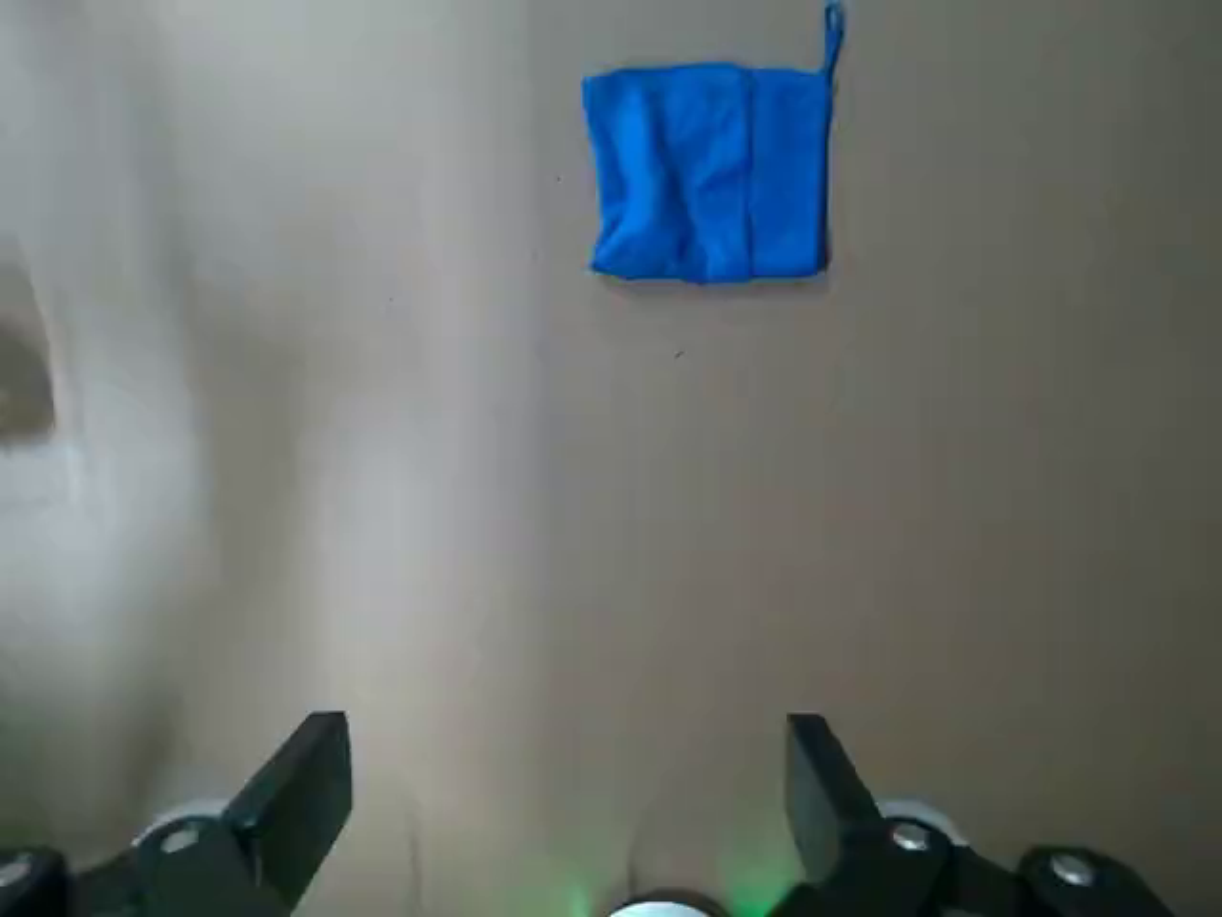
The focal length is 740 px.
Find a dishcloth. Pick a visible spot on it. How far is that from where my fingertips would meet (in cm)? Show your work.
Where the fingertips would meet: at (572, 721), depth ≈ 15.6 cm
Dishcloth: at (707, 170), depth ≈ 53.1 cm
Forward = object depth - fingertip depth = 53.1 - 15.6 = 37.5 cm
Right of the fingertips ≈ 7.6 cm
Down from the fingertips ≈ -26.4 cm
Total distance = √(forward² + right² + down²) = √(37.5² + 7.6² + (-26.4)²) = 46.5 cm
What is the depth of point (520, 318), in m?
0.57
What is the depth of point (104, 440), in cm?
59.8
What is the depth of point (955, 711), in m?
0.64
